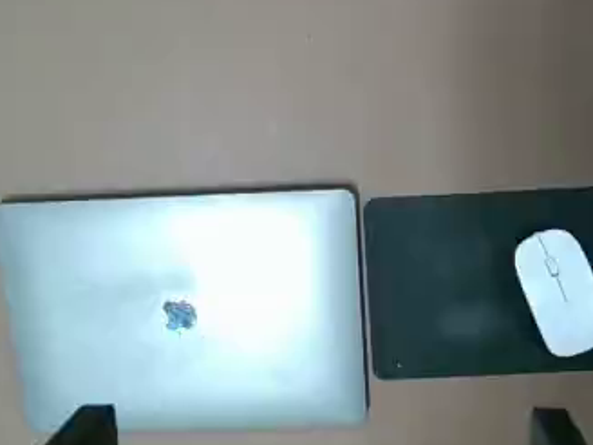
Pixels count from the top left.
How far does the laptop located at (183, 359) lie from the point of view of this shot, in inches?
25
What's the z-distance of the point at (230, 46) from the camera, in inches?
22
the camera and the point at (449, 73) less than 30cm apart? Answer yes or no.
no
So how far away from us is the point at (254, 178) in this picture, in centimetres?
59
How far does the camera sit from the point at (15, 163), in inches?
24
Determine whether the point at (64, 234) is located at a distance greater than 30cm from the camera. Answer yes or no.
yes
